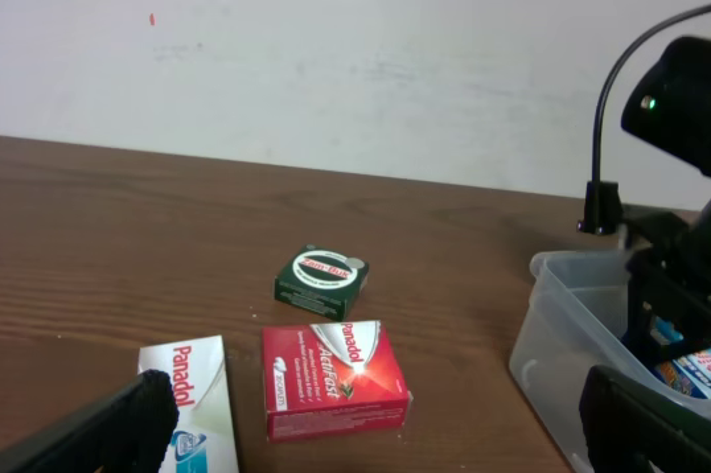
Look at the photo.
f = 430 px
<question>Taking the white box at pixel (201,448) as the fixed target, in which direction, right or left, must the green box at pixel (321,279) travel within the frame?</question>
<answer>Left</answer>
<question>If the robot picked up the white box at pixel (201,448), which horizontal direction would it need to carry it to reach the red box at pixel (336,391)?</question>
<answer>Right</answer>
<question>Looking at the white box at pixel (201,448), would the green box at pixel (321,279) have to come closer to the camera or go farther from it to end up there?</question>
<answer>Closer</answer>
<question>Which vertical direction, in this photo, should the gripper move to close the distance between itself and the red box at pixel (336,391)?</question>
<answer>Down</answer>
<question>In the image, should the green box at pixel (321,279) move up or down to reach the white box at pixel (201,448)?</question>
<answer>Down</answer>
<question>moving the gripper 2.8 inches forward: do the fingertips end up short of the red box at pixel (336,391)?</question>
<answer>Yes</answer>
